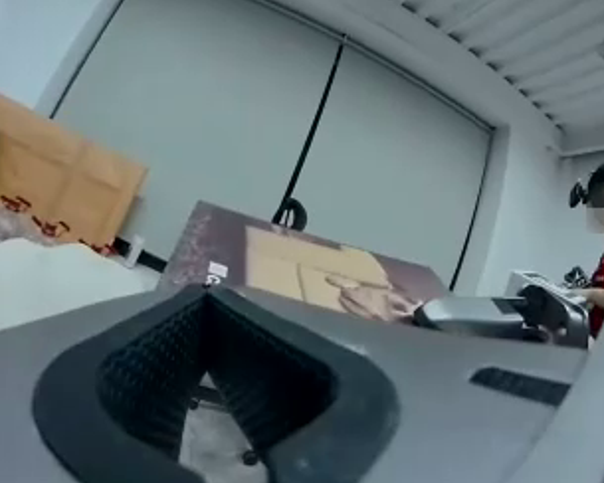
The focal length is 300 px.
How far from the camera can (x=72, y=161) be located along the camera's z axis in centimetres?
126.4

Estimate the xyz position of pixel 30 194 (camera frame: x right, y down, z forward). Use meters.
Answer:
(-1.457, -0.154, 1.197)

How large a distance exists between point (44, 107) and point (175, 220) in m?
1.131

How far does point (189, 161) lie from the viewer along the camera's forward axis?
1.731 m

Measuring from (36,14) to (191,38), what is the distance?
1.121 metres

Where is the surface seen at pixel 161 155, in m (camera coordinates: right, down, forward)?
(-0.862, -0.509, 1.659)

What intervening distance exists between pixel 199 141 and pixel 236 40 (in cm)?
80.4

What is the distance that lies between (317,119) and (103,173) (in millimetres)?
1469

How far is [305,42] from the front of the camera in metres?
1.918

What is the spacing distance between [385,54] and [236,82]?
49.15 inches

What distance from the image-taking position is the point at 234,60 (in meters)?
1.741

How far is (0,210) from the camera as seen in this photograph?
3.229ft

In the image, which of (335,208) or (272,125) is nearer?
(272,125)

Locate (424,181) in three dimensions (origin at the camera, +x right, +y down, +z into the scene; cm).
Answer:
(98.9, -43.3, 241.8)

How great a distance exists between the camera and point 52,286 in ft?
2.764

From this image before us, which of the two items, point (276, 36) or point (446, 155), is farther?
point (446, 155)

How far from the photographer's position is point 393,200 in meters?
2.316

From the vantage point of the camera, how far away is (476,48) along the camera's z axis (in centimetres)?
209.1

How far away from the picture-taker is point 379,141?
221.9 cm

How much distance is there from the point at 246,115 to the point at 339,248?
179.8 cm
